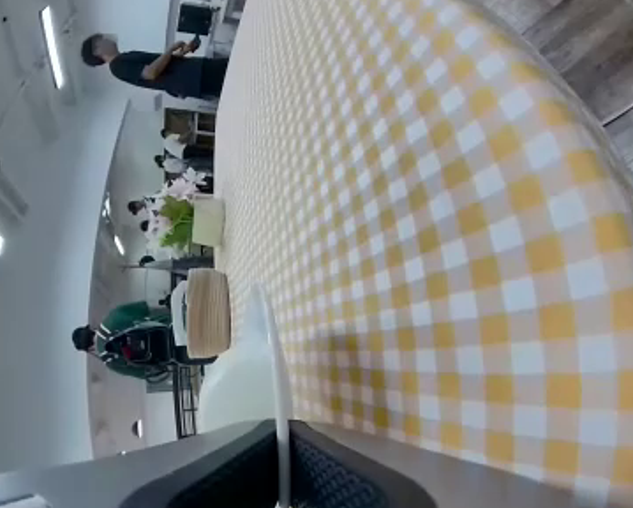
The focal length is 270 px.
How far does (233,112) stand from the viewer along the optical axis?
2.011ft

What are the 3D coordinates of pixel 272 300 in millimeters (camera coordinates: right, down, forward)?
(-49, 53, 293)

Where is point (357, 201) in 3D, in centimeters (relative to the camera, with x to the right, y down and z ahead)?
(2.5, -3.2, 16.2)

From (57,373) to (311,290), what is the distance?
3900mm

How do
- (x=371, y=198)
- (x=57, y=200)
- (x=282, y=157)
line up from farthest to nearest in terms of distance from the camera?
(x=57, y=200) > (x=282, y=157) > (x=371, y=198)

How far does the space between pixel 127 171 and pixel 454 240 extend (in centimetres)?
541.0

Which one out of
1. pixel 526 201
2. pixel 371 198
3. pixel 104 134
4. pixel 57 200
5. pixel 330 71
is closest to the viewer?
pixel 526 201

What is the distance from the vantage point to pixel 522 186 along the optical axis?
0.257 feet

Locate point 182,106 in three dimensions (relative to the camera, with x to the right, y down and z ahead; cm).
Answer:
(-234.4, -273.3, 420.7)

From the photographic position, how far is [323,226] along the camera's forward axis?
198mm

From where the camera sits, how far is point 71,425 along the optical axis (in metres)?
1.977

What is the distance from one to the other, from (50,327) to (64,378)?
680 mm

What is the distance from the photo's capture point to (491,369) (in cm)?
8.2

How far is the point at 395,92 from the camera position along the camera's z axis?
13.3cm

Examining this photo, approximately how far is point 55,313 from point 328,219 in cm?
402.5

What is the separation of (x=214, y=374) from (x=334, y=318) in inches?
3.38

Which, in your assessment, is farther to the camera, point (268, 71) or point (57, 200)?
point (57, 200)

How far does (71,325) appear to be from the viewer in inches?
96.57

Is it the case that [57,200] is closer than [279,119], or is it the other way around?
[279,119]

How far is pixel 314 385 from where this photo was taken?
0.191 meters

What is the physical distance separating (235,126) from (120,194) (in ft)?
15.736

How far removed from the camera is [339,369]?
16.5 cm

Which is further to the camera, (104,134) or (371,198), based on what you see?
(104,134)
